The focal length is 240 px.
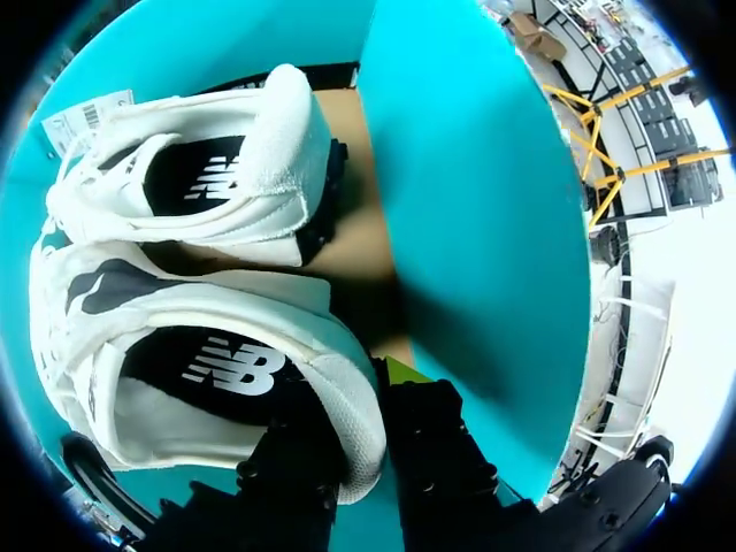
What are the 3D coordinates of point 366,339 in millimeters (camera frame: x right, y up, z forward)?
(-3, -53, 183)

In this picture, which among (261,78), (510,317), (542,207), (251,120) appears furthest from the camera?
(261,78)

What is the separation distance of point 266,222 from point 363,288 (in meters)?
0.10

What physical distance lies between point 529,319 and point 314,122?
98mm

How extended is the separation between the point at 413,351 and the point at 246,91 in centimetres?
20.5

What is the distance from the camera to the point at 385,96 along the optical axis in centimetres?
12.4

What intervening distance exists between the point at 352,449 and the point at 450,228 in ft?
0.31

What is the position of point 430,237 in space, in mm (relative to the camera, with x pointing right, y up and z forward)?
(31, 17, 120)

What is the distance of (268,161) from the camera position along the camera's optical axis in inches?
2.69

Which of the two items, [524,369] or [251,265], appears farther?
[251,265]

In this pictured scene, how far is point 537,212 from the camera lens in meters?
0.05

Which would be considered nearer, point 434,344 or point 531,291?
point 531,291

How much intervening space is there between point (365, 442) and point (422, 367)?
0.12m

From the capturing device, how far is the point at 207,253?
0.529 ft

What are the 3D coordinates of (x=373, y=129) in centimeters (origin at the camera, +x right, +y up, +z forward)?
(0.3, 10.9, 16.5)

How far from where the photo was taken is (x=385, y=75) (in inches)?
4.48

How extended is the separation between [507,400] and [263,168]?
12.4cm

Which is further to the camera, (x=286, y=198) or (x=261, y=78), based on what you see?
(x=261, y=78)

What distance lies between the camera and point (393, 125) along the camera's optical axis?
0.13 metres

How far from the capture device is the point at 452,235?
10.0 centimetres

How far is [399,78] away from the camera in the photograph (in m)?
0.10

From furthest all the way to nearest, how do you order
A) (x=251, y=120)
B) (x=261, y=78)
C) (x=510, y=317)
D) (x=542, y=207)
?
(x=261, y=78)
(x=251, y=120)
(x=510, y=317)
(x=542, y=207)

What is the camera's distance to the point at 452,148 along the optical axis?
0.269 feet
